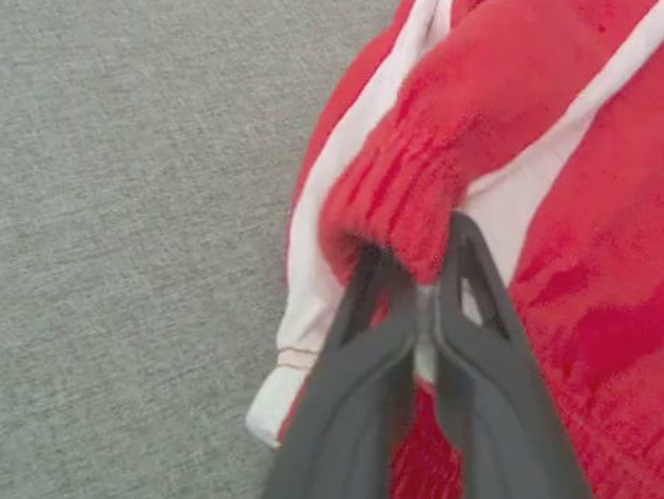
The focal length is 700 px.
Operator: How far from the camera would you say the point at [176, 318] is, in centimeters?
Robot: It's 18.7 centimeters away.
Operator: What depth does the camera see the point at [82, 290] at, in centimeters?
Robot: Approximately 18.7 centimeters.
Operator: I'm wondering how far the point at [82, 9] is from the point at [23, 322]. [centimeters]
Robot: Just about 11.6 centimeters.
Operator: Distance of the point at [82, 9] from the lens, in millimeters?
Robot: Somewhere near 243 millimeters.
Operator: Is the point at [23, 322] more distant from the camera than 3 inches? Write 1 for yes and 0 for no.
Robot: 1
